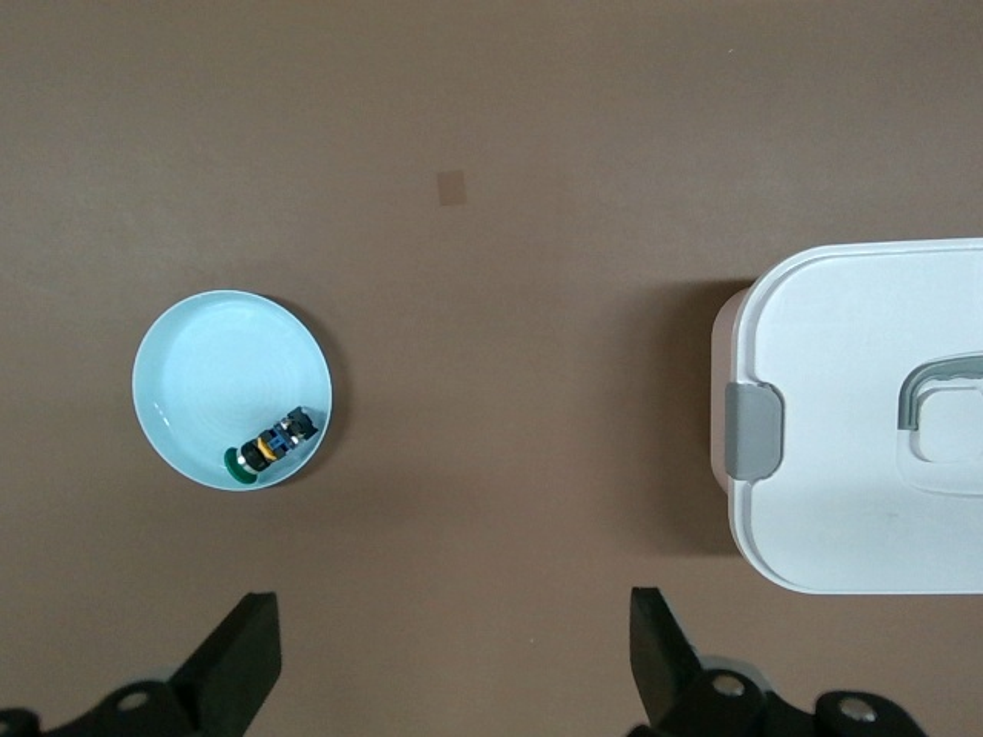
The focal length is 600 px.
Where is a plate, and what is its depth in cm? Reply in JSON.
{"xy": [200, 370], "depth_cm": 55.6}
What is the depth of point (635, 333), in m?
0.539
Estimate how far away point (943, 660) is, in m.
0.567
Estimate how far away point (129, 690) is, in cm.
10.4
